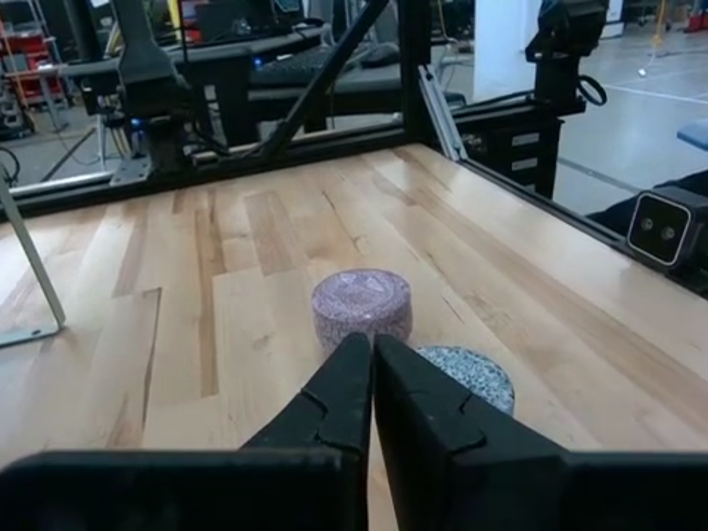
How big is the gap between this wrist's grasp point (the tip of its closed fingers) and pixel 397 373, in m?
0.027

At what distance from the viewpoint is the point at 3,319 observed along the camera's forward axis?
38.7 cm

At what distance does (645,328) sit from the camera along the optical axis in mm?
304

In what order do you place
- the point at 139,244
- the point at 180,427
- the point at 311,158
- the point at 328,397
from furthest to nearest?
the point at 311,158 > the point at 139,244 > the point at 180,427 > the point at 328,397

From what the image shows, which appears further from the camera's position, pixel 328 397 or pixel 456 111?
pixel 456 111

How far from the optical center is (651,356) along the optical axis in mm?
283

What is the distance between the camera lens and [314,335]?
328mm

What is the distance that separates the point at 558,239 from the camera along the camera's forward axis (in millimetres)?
415

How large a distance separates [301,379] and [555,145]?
0.654m

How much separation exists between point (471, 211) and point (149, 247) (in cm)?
33.3

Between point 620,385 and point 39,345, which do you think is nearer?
point 620,385

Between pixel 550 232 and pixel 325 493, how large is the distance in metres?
0.434

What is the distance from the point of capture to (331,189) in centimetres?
58.2

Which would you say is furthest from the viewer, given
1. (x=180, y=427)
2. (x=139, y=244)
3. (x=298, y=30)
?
(x=298, y=30)

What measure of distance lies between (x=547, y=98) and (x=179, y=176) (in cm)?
58.7

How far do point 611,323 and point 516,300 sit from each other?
6.0cm

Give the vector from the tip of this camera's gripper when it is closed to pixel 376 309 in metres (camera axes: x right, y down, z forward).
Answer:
(0.009, 0.005, 0.170)

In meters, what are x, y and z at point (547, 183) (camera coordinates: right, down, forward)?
(0.317, -0.134, 0.803)

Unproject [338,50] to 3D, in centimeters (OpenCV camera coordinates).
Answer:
(-2.2, -28.4, 63.4)

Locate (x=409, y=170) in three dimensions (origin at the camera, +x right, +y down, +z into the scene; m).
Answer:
(0.070, -0.122, 0.620)

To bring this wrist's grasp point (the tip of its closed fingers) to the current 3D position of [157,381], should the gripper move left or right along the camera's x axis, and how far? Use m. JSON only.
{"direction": "left", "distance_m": 0.132}

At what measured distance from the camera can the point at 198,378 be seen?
0.982 feet

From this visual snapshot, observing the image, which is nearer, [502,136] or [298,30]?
[502,136]

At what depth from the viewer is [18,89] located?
3618mm

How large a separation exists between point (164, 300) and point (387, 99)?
25.13 inches

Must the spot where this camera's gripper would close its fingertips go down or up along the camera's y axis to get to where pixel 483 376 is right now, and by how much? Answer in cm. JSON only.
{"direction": "down", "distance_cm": 3.1}

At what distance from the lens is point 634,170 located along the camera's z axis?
2.240m
